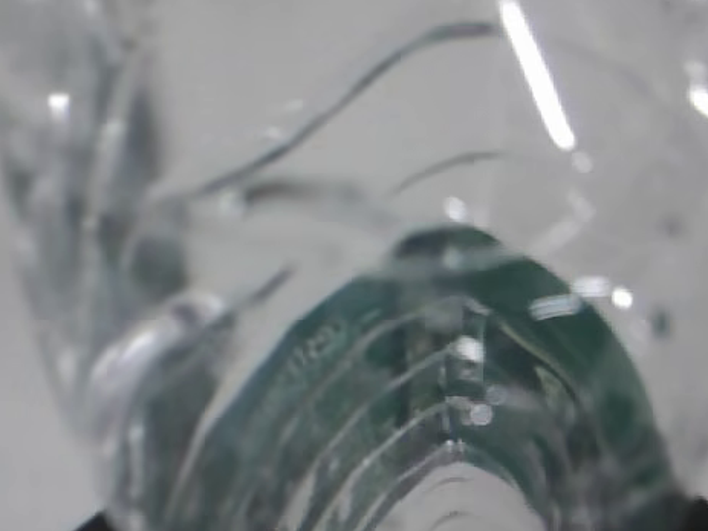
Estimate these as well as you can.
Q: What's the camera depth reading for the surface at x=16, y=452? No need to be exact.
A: The camera is 33 cm from the surface at x=16, y=452.
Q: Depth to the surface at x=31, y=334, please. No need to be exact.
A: I'd say 32 cm.
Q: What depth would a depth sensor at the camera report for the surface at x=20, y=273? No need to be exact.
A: 30 cm, roughly.
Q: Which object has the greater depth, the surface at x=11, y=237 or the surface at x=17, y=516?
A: The surface at x=17, y=516.
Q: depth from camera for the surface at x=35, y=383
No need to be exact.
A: About 33 cm from the camera.
